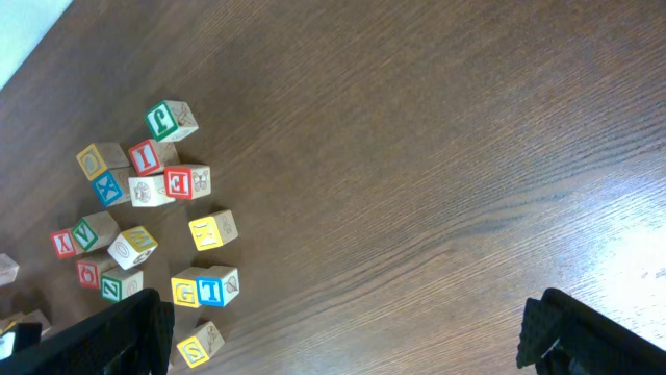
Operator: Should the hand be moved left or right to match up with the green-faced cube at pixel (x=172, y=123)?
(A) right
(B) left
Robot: B
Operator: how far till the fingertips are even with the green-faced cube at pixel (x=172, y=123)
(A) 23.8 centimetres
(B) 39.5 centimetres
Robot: A
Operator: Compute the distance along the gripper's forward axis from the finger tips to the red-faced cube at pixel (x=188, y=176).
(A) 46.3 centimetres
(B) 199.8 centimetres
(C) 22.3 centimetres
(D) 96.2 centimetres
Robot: C
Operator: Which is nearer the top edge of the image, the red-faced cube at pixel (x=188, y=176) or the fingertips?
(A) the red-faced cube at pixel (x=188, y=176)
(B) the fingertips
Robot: A
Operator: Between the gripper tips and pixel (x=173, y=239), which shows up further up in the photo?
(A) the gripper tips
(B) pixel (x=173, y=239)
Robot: B
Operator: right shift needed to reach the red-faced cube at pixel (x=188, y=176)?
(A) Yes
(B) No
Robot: B
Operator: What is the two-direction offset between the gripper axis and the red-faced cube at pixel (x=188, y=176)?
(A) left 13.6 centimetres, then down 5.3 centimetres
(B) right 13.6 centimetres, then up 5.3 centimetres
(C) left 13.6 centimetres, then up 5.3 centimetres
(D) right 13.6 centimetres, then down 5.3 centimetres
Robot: A
